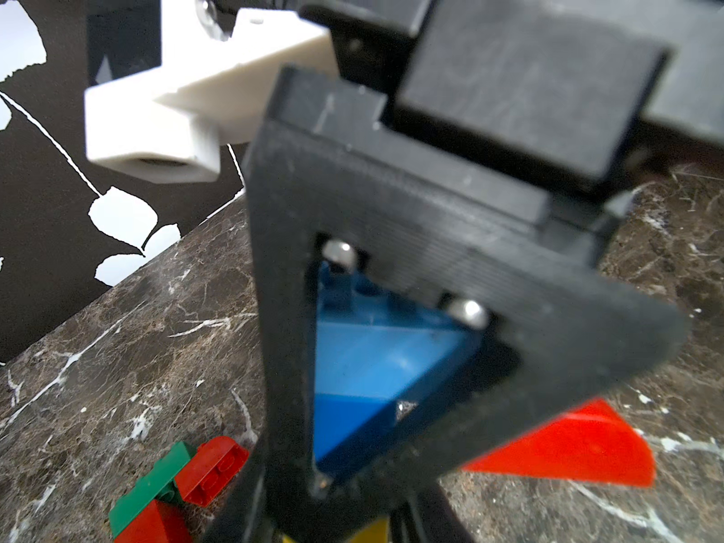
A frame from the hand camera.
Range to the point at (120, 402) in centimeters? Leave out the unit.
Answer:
30.0
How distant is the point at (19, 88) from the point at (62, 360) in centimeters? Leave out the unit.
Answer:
30.7
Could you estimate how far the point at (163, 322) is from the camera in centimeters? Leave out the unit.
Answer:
36.2
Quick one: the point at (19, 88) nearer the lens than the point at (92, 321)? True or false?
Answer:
true
